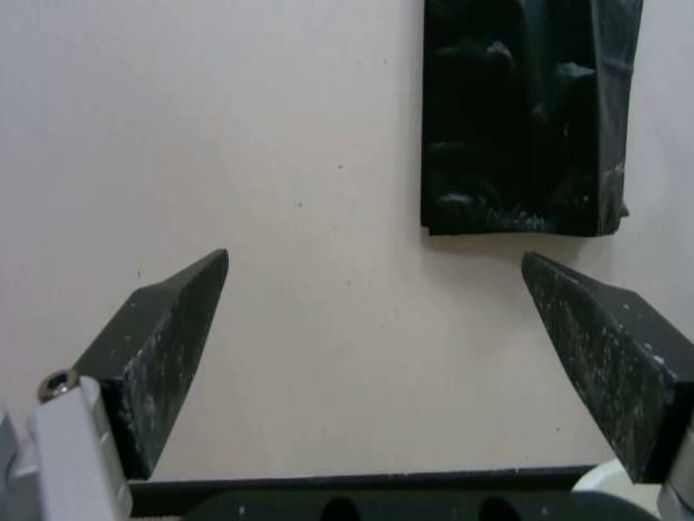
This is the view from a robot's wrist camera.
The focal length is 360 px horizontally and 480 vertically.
Query: What's the distance to the spot at x=371, y=137 from the camera position?
A: 505 millimetres
B: 131 millimetres
C: 990 millimetres
D: 257 millimetres
Result: A
Query: What's the distance to the spot at x=24, y=184 from the camera position?
A: 522 millimetres
B: 937 millimetres
Result: A
Query: What's the distance to the spot at x=243, y=47 from the camera position?
A: 477 millimetres
B: 3680 millimetres
C: 1862 millimetres
D: 943 millimetres
Result: A
Query: What's the distance to the spot at x=607, y=304 from the camera position?
A: 189 millimetres
B: 87 millimetres
C: 409 millimetres
D: 40 millimetres
Result: B
Query: What's the distance to the spot at x=102, y=285 from the camera position?
A: 332 millimetres
B: 558 millimetres
C: 197 millimetres
Result: B
